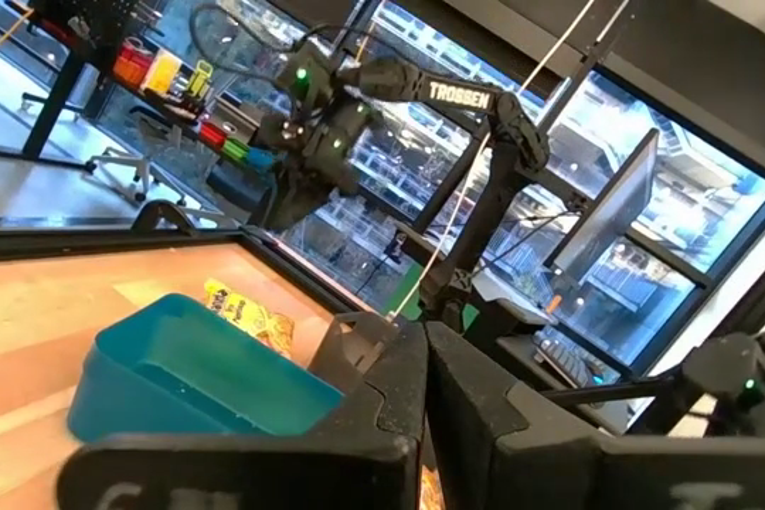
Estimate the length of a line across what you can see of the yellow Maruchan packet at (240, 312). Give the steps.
Physical size ≈ 10.5 cm
Edges: (206, 294), (291, 339)
Apparent size = √((291 − 206)² + (339 − 294)²) = 96 px
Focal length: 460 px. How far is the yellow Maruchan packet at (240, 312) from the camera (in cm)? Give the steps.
Distance = focal length × physical size / apparent size = 460 × 10.5 / 96 = 50.3 cm
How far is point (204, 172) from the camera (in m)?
2.72
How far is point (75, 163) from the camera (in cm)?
261.0
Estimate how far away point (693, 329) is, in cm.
314.6
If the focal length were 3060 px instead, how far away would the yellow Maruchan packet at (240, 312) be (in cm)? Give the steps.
Distance = focal length × physical size / apparent size = 3060 × 10.5 / 96 = 334.7 cm
